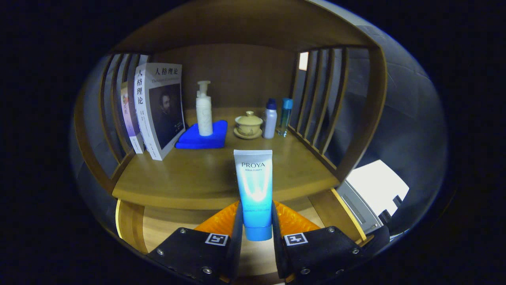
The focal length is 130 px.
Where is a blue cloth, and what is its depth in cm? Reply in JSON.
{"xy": [192, 141], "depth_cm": 31.6}
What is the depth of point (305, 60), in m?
0.317
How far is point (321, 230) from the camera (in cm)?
6.0
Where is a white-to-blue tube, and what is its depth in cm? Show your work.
Location: (253, 160)
Edge pixels: (240, 195), (272, 195)
Size in the image = 272 - 240 = 32 px
Actual size: about 3.2 cm
Distance from the camera = focal length * actual size / size in the image = 130 * 3.2 / 32 = 13.0 cm
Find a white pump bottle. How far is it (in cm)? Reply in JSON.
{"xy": [204, 116], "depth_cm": 32.2}
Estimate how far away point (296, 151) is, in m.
0.350
